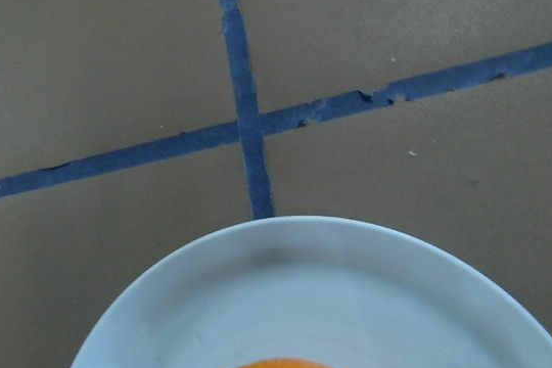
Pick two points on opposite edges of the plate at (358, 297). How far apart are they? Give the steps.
Physical span ≈ 15.8 cm
Edges: (87, 338), (551, 338)
Apparent span = 551 - 87 = 464 px
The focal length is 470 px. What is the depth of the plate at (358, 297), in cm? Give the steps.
Depth = focal length × physical span / apparent span = 470 × 15.8 / 464 = 16.0 cm
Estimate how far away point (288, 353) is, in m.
0.17
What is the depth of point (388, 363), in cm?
16.6
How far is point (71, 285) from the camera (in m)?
0.21
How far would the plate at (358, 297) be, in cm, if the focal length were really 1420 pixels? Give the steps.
Depth = focal length × physical span / apparent span = 1420 × 15.8 / 464 = 48.4 cm
